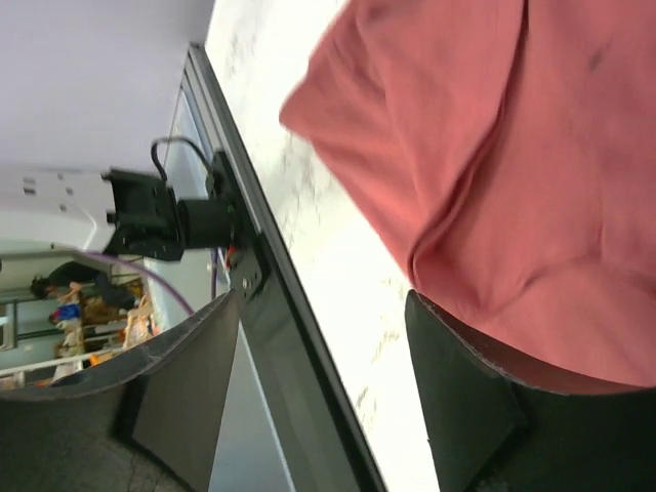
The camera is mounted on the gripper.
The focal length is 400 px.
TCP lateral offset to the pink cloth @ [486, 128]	81 millimetres to the right
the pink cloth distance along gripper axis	89 millimetres
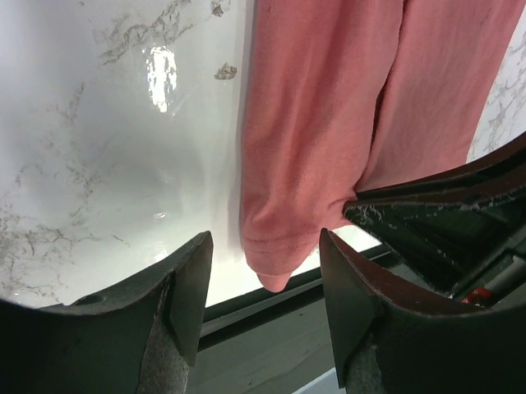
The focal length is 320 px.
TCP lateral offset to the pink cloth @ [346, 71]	41 millimetres to the right
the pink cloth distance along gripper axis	68 millimetres
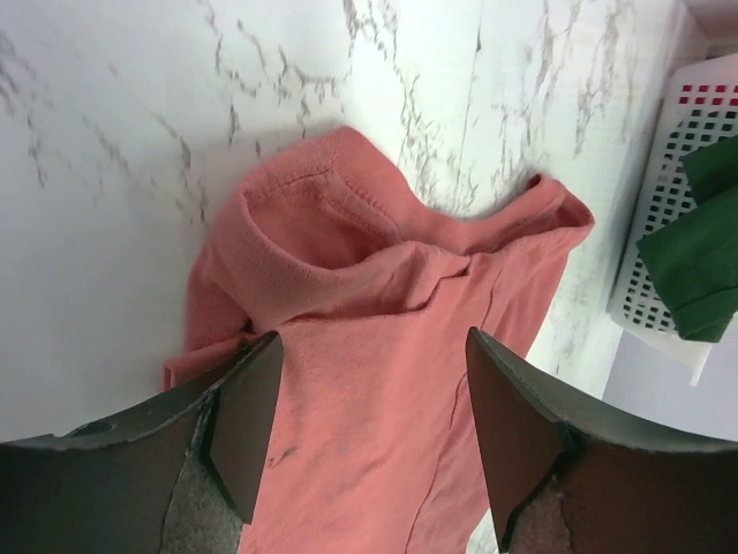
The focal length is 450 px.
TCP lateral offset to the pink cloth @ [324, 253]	15 millimetres to the left
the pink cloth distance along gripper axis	23 millimetres
